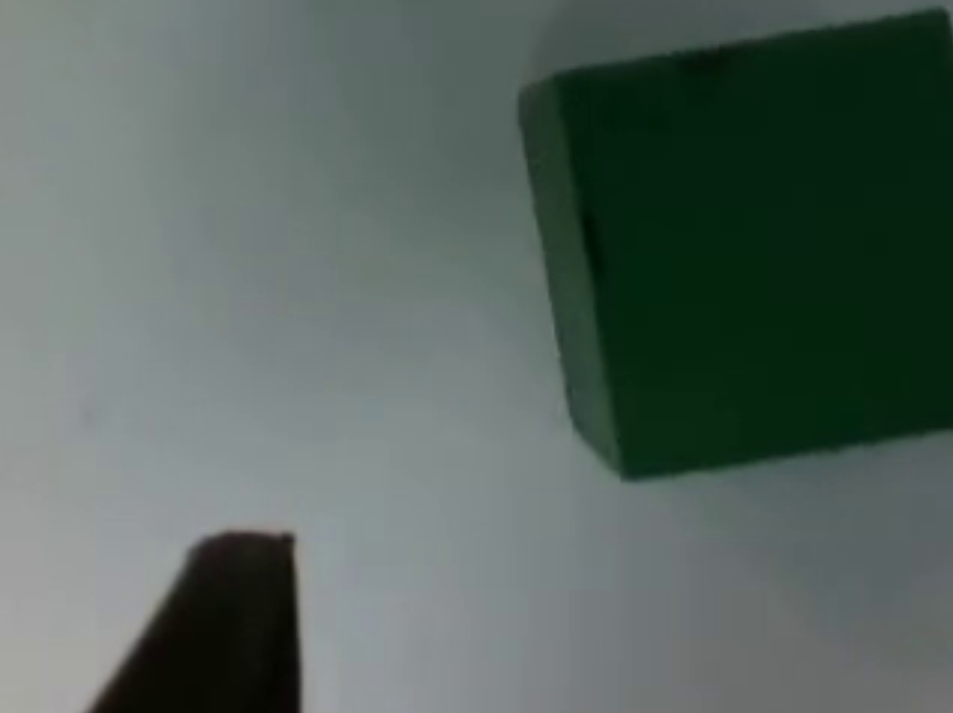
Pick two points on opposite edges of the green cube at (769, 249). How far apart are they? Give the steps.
Actual size ~ 5.0 cm
Endpoints: (735, 44), (803, 454)
Apparent size = sqrt((803 - 735)**2 + (454 - 44)**2) = 416 px
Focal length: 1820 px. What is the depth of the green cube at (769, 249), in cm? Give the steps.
Distance from the camera = focal length * actual size / apparent size = 1820 * 5.0 / 416 = 21.9 cm
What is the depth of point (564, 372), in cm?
26.4
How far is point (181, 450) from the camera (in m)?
0.26
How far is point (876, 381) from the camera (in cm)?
21.9
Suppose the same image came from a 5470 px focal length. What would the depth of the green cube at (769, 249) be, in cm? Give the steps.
Distance from the camera = focal length * actual size / apparent size = 5470 * 5.0 / 416 = 65.7 cm
